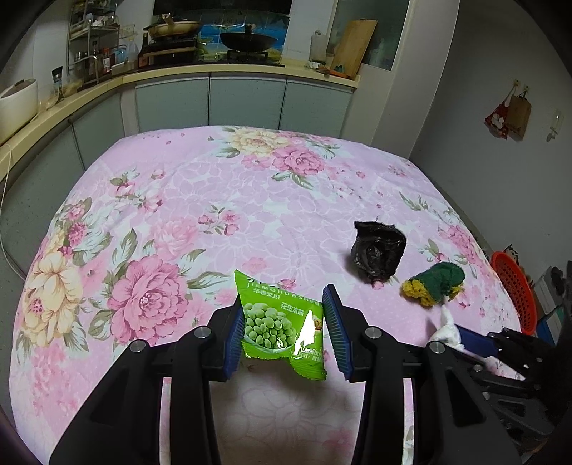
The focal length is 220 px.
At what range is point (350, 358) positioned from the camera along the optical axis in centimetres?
6.7

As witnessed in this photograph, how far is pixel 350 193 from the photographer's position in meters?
0.29

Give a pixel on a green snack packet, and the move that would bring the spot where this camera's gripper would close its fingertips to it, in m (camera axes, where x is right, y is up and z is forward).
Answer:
[282,327], offset (-0.001, -0.009, -0.028)

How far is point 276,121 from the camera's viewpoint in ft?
3.37

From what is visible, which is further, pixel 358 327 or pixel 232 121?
pixel 232 121

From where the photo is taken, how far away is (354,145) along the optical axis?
40.8cm

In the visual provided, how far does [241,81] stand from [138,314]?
1036mm

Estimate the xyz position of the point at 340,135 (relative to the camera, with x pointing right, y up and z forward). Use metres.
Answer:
(0.328, 0.606, 1.176)

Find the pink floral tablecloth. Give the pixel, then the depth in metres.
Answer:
(214,200), 0.234 metres

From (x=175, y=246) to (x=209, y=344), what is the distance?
14.0 centimetres

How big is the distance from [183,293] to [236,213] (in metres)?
0.10

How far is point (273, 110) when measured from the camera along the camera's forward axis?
3.197ft

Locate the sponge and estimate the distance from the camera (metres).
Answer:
[434, 287], 0.173 metres

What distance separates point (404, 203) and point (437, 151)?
225.4 cm

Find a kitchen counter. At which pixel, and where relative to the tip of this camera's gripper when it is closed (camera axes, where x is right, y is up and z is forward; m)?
[178, 69], offset (-0.473, 0.779, 0.550)

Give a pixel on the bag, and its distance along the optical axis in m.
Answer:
(379, 253), 0.185 m

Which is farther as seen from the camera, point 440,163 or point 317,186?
point 440,163

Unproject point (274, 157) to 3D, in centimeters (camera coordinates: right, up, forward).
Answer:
(-1.6, 11.7, 30.9)

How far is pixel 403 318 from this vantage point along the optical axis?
0.575 ft

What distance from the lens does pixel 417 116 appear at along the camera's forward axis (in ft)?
2.81

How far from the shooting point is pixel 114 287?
144mm

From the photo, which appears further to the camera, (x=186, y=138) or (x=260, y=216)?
(x=186, y=138)
